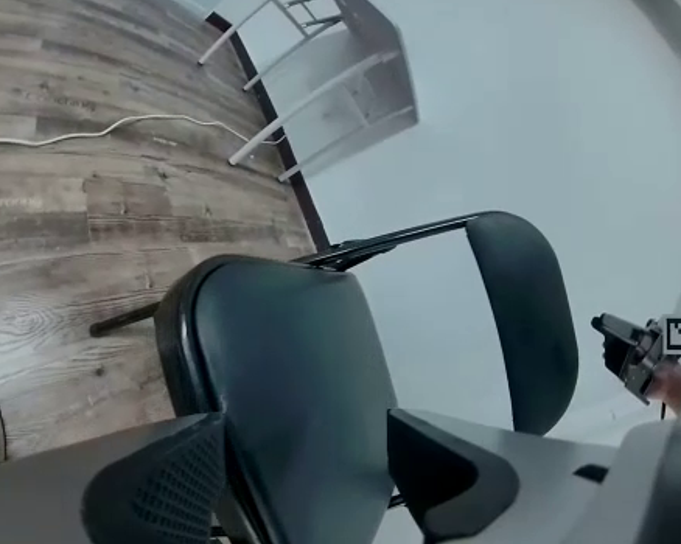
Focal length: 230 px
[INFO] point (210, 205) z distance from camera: 736 mm.
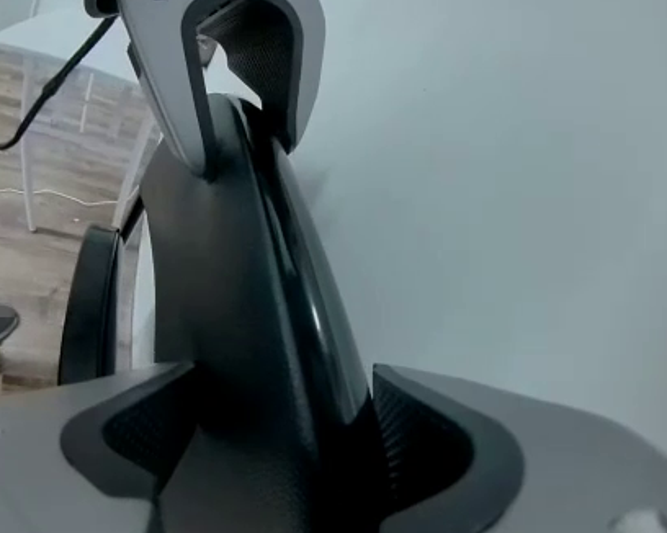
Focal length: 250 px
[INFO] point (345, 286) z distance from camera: 167 mm.
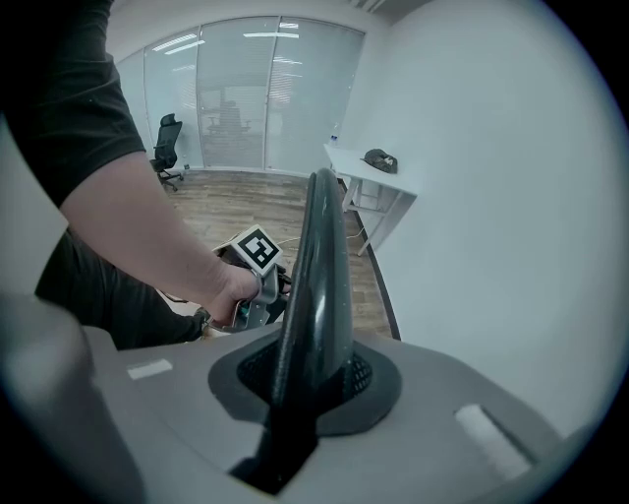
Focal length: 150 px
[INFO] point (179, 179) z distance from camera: 1942 mm.
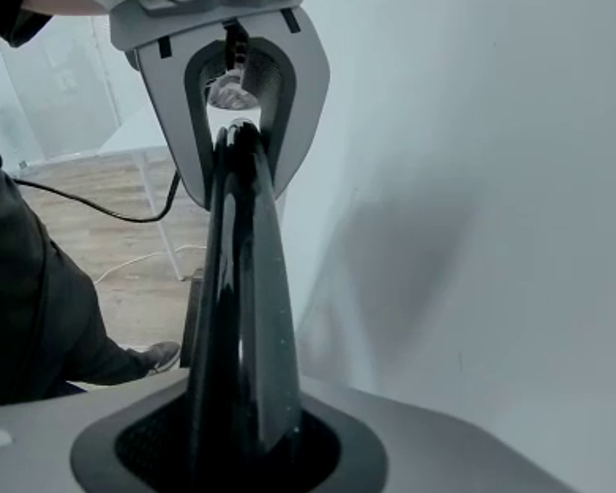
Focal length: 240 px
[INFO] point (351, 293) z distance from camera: 371 mm.
